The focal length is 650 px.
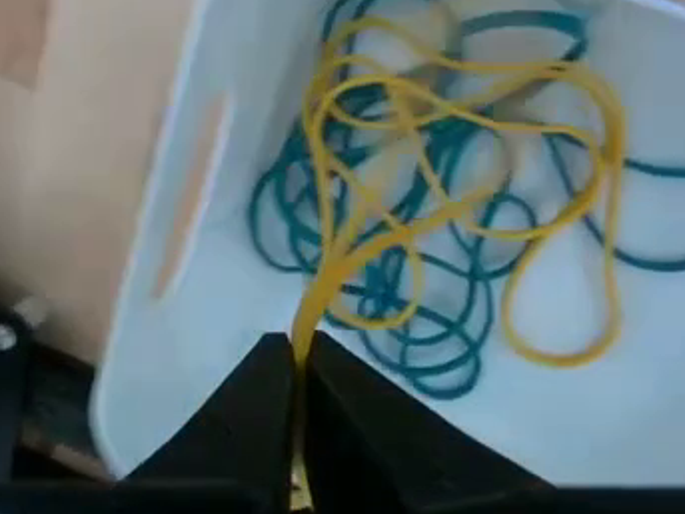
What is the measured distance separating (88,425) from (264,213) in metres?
0.106

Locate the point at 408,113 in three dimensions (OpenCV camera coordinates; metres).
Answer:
(0.018, -0.041, 0.189)

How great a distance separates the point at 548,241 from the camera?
19.9 cm

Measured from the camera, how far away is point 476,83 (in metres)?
0.185

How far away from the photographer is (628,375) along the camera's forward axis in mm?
211

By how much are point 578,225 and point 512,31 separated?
0.058m

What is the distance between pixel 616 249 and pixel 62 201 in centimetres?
17.8

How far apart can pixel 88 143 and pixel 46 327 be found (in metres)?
0.078

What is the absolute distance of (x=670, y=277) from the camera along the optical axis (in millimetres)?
199

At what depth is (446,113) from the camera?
0.186 metres

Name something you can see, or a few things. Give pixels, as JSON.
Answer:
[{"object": "small white tray", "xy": [198, 143]}, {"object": "thin yellow rubber band", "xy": [398, 103]}]

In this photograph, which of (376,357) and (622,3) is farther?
(376,357)

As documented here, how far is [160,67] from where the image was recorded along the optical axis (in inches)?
7.76

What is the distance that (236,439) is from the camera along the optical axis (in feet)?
0.224

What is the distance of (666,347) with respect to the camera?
0.207 meters

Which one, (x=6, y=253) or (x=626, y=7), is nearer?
(x=626, y=7)

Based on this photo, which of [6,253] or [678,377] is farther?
[6,253]

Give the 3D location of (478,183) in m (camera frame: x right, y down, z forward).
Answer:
(0.038, -0.021, 0.194)
